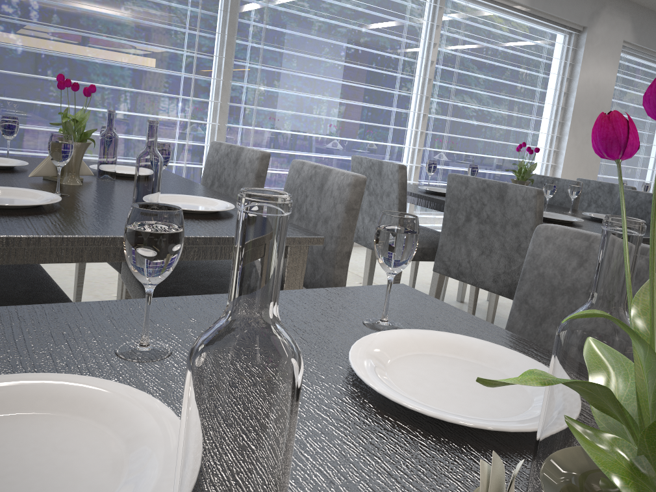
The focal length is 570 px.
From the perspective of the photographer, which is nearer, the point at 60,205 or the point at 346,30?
the point at 60,205

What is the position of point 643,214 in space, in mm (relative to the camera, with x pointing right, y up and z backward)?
(1418, 144, -2580)

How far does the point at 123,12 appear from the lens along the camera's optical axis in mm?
3153

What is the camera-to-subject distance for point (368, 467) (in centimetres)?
41

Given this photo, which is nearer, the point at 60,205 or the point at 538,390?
the point at 538,390

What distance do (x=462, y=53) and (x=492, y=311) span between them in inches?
118

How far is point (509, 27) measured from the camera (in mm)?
4819

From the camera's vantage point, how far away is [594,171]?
19.4ft

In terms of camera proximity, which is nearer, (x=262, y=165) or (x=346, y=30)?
(x=262, y=165)

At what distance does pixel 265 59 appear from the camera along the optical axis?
3.81 meters

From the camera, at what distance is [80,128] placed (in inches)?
57.2

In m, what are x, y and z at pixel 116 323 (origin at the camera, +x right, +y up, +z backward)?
(-0.22, -0.08, -0.61)

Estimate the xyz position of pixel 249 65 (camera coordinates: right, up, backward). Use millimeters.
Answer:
(-523, 1205, -3756)

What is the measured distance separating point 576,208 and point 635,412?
114 inches

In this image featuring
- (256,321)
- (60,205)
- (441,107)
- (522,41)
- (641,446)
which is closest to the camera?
(641,446)

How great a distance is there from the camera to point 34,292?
46.2 inches

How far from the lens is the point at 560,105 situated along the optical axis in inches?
217

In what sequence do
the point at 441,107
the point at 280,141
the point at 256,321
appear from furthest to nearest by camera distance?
1. the point at 441,107
2. the point at 280,141
3. the point at 256,321

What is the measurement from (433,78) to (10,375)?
449cm

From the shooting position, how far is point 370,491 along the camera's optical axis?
1.27ft

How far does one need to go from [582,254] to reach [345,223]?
0.65 metres

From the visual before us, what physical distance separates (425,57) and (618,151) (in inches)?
179

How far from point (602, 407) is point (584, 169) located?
6171mm
